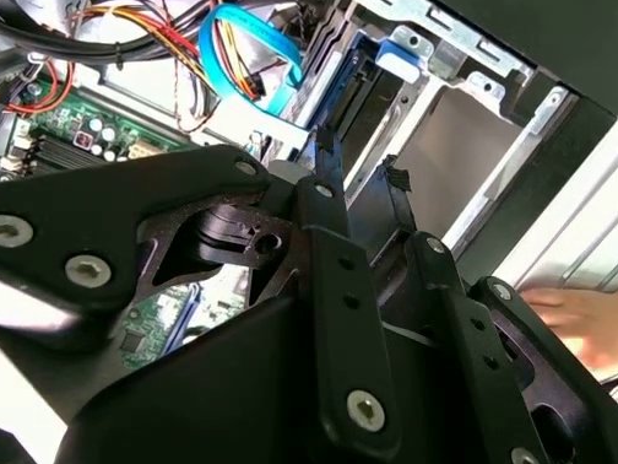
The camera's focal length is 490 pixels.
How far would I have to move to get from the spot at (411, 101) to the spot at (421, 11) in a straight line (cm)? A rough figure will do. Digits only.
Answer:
4
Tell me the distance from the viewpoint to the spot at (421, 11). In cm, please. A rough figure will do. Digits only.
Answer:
16
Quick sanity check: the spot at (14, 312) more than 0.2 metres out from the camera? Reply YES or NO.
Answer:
NO
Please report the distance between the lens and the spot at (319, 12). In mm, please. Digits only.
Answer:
284
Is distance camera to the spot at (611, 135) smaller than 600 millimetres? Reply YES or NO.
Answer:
YES
